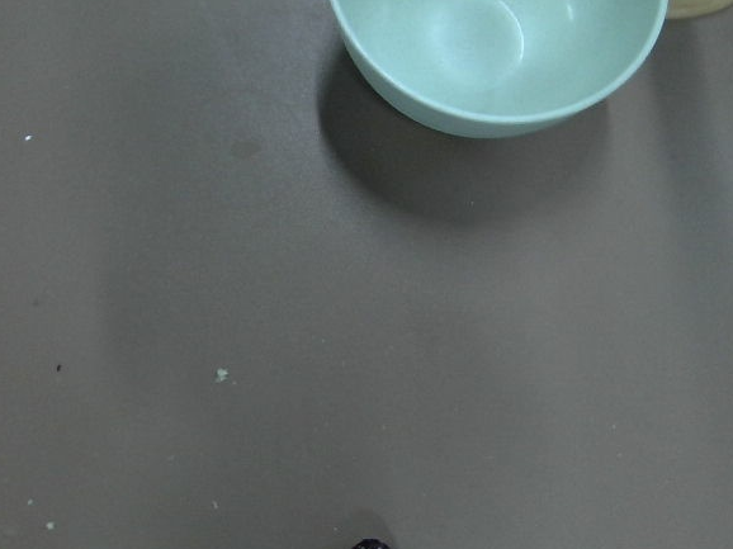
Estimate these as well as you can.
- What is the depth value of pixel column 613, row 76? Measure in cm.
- Roughly 23cm from the viewpoint.
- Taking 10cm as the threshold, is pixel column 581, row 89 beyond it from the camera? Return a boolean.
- True
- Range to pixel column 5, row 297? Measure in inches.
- Maybe 10in.
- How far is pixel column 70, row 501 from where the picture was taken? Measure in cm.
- Roughly 24cm.
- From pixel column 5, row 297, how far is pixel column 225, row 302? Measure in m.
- About 0.09m.
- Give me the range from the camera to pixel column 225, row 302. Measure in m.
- Estimated at 0.25m.
